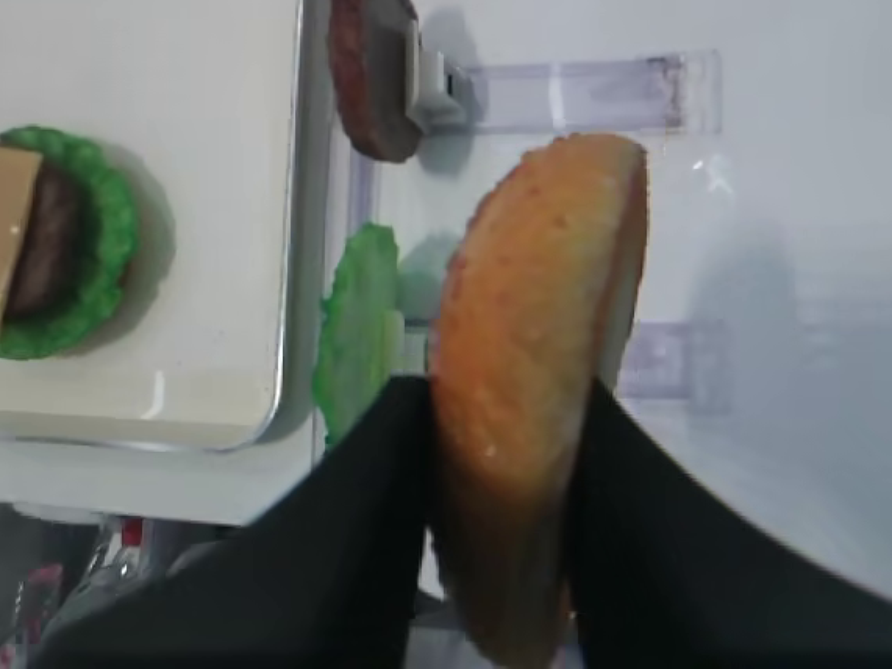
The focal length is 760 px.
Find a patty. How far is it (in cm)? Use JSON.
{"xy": [47, 261], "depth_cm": 36.1}
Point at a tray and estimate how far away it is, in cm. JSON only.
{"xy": [149, 39], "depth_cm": 41.6}
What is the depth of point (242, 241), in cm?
39.1
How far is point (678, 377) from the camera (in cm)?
34.2
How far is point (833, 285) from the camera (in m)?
0.335
